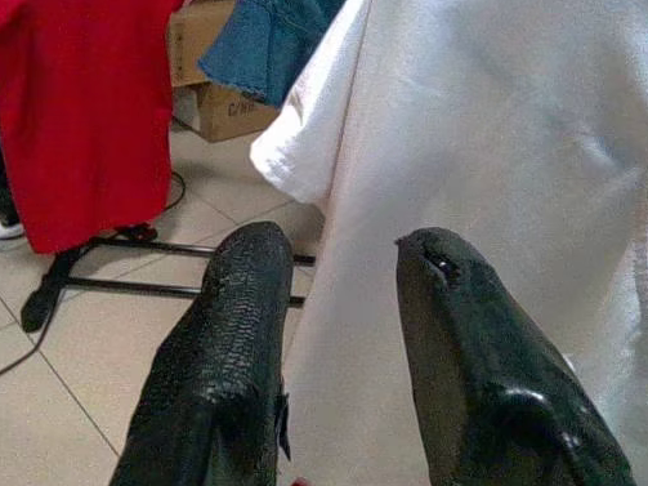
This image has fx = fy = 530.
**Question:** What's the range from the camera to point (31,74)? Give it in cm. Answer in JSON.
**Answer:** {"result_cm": 73.0}

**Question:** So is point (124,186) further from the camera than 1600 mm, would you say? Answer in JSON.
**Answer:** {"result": false}

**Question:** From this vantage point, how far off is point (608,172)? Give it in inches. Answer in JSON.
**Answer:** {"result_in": 9.2}

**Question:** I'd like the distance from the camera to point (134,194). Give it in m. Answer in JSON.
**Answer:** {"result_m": 0.967}

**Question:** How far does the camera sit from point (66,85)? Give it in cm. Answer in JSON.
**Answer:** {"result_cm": 78.1}

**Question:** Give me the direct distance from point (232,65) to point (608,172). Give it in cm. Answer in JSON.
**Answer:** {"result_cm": 53.9}

